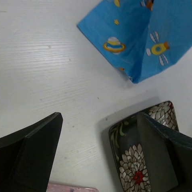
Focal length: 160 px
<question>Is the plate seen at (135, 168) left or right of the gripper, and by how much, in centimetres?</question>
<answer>It's 7.2 cm to the right.</answer>
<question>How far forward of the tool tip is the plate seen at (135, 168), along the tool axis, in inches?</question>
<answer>0.5 in along the approach axis.</answer>
